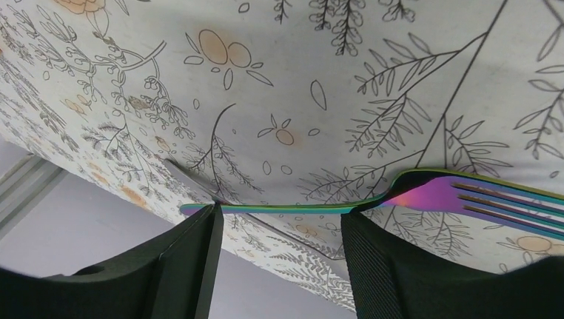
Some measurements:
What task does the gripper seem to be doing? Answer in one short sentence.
It seems to be picking up or putting down a fork.
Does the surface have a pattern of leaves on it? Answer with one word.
Yes
Which lies at a shorter distance from the camera: the floral covering near <383, 77> or the fork near <433, 194>? Tell me briefly.
That would be the floral covering.
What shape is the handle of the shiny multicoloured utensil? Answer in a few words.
Long and thin
